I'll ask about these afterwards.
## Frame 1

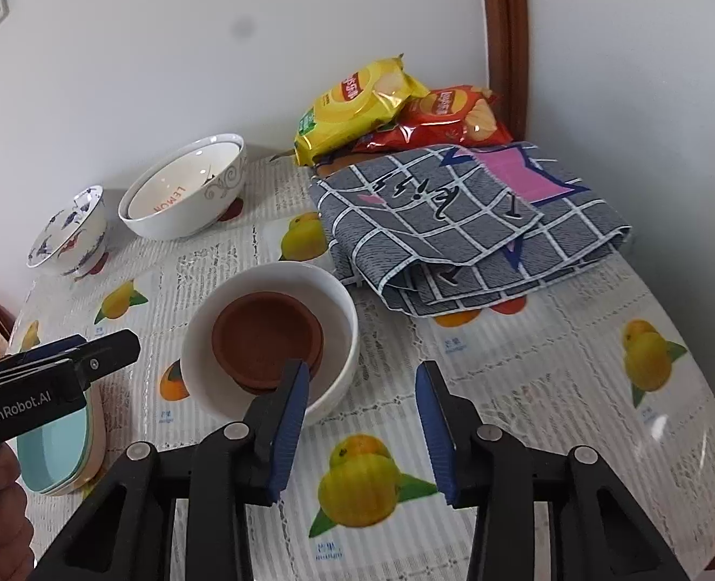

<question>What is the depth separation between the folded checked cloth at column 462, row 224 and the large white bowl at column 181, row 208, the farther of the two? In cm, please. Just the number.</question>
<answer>4.4</answer>
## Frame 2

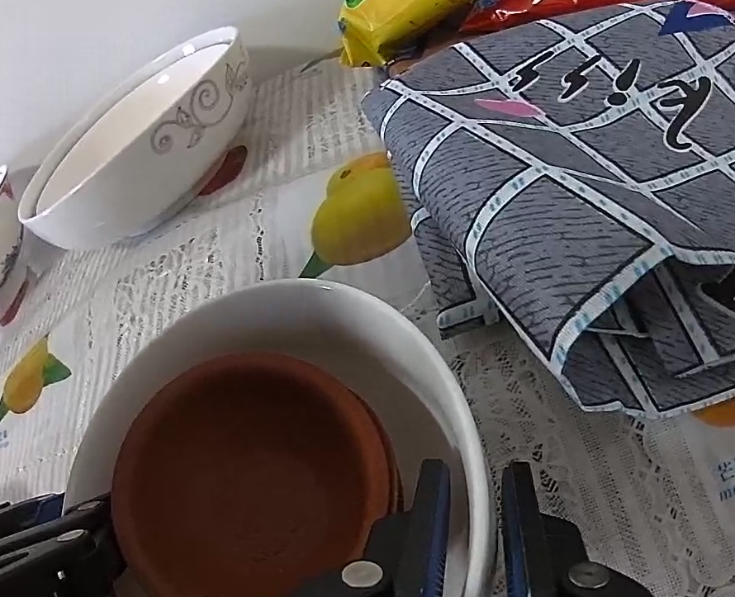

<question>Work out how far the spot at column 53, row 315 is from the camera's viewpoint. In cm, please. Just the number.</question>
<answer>32.1</answer>
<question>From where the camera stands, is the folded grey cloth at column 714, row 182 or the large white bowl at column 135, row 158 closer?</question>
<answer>folded grey cloth</answer>
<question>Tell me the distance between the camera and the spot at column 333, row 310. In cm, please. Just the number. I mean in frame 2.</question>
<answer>13.4</answer>
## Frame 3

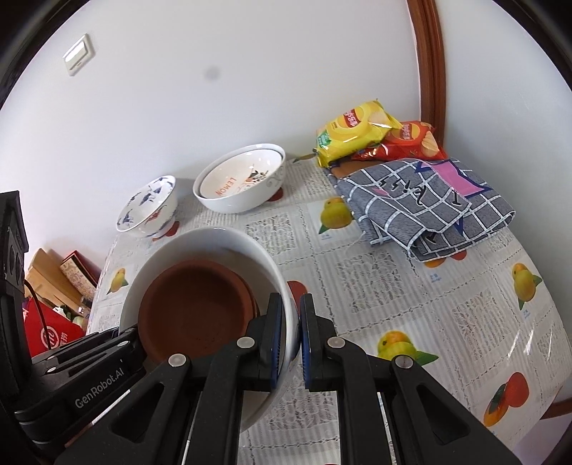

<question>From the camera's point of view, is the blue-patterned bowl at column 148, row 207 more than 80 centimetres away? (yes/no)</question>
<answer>No</answer>
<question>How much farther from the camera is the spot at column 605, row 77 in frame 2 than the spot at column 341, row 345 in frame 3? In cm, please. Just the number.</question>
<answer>9.7</answer>
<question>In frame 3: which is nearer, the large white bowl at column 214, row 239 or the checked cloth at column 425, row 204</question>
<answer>large white bowl</answer>
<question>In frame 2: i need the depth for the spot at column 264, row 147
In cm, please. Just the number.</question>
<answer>31.8</answer>
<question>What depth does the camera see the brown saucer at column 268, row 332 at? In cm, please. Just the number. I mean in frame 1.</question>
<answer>21.7</answer>
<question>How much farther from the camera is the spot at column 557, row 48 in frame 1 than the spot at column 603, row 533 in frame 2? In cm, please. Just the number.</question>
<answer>20.9</answer>
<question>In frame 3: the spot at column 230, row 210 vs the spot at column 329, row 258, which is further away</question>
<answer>spot at column 230, row 210</answer>
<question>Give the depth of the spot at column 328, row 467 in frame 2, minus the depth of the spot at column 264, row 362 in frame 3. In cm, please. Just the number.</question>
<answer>5.6</answer>
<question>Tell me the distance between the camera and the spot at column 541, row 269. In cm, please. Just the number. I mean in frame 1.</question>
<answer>24.1</answer>
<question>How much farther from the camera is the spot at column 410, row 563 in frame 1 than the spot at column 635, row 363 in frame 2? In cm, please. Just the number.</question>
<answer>2.9</answer>
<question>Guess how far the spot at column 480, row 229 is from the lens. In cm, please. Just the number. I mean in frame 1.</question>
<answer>26.8</answer>
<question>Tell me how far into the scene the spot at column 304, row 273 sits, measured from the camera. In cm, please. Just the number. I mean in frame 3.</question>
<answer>29.9</answer>
